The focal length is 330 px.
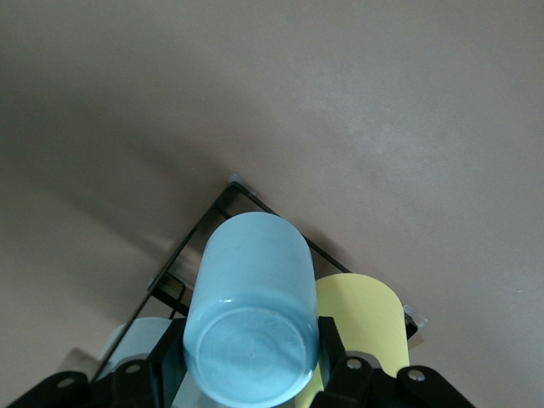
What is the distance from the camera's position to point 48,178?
285mm

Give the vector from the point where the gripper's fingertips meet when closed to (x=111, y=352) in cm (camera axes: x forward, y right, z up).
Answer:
(6.7, -10.5, -4.0)

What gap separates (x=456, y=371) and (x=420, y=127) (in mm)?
262

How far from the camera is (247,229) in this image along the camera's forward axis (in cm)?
17.8

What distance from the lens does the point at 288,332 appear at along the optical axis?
0.13 metres

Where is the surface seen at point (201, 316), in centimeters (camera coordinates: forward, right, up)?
(12.9, -2.9, -4.3)

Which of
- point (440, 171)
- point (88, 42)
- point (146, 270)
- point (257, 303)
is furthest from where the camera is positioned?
point (146, 270)

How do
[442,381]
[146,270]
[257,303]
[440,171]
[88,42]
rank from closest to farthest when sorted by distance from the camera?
1. [442,381]
2. [257,303]
3. [88,42]
4. [440,171]
5. [146,270]

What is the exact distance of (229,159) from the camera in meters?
0.28

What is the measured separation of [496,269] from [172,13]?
36.4cm

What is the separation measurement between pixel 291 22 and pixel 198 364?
0.24m

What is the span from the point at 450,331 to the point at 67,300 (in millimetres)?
384

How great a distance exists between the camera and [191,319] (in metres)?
0.13

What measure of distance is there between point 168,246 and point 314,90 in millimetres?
188

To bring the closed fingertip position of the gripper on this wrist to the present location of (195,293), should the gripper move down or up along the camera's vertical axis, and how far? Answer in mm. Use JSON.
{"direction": "up", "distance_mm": 24}

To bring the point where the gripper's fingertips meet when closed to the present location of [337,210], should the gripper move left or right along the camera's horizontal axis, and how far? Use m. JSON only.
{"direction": "right", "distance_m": 0.067}

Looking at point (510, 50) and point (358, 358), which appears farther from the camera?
point (510, 50)

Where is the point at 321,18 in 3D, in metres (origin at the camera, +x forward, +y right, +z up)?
(0.251, 0.036, 0.146)

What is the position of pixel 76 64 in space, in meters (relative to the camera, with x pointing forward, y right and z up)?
(0.259, -0.158, 0.114)

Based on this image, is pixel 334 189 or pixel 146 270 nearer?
pixel 334 189

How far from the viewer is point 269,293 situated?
0.425 feet

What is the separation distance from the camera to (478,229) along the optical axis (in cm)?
30.2

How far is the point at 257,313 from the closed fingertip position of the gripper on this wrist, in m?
0.04

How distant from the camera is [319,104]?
0.27 m

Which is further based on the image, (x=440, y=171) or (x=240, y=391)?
(x=440, y=171)

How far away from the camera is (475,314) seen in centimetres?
32.8

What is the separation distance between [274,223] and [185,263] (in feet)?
0.50
